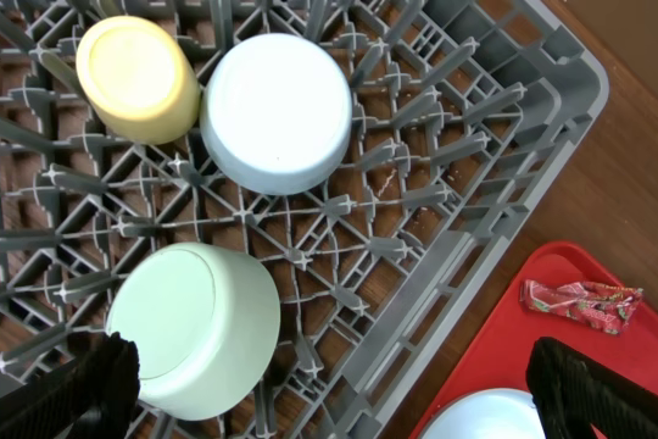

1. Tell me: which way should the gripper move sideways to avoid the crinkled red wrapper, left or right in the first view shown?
left
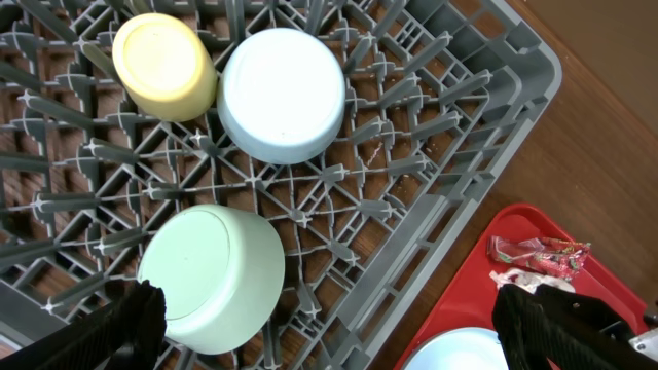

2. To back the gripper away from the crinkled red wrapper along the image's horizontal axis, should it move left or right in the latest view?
left
